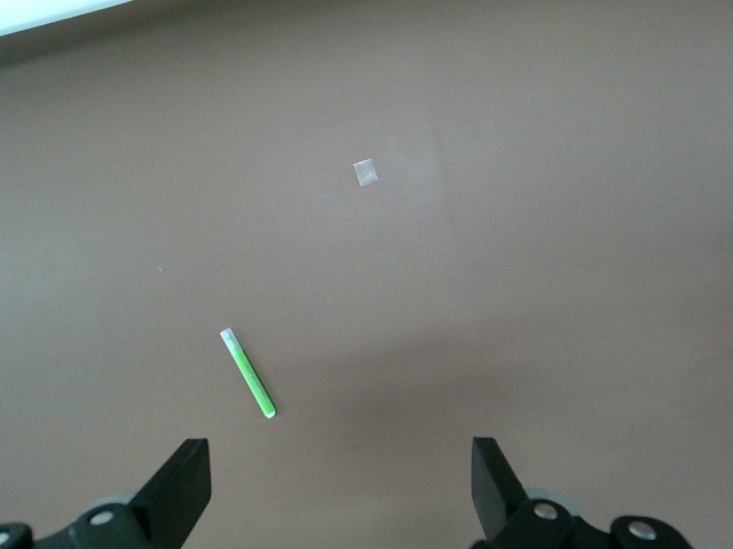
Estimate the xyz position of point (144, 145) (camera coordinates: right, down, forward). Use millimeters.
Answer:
(-295, -175, 578)

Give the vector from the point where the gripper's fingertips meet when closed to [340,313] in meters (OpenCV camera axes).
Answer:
(-0.028, -0.017, 0.414)

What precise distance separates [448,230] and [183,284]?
1.163ft

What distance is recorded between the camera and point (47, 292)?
604mm

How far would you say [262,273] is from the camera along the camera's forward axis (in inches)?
22.87

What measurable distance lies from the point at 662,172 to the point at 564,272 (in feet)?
0.551

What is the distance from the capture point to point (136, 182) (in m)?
0.583

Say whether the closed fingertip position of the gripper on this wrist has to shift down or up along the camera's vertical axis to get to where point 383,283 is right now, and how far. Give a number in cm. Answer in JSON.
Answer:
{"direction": "up", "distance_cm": 5.8}

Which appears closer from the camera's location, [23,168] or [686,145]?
[686,145]

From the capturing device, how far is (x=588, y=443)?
570 millimetres

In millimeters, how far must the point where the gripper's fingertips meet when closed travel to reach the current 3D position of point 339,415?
443

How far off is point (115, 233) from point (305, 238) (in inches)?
10.18

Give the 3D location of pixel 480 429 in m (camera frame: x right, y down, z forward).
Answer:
(0.144, 0.196, 0.579)

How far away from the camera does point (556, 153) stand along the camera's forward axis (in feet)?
1.782

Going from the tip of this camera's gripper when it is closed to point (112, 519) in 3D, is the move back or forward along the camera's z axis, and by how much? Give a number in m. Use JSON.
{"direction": "back", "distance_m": 0.062}

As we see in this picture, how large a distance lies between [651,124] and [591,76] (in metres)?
0.093

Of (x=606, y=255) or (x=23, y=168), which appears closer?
(x=606, y=255)

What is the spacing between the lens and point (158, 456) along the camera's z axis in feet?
2.010

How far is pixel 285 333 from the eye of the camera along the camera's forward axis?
23.05 inches

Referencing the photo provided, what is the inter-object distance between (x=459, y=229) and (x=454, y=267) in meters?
0.048

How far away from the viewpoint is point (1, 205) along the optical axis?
1.962ft

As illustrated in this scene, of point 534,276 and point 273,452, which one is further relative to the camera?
point 273,452

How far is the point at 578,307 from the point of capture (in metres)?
0.557

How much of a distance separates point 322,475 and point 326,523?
0.070m

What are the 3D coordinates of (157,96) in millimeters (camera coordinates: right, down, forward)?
(-276, -237, 571)
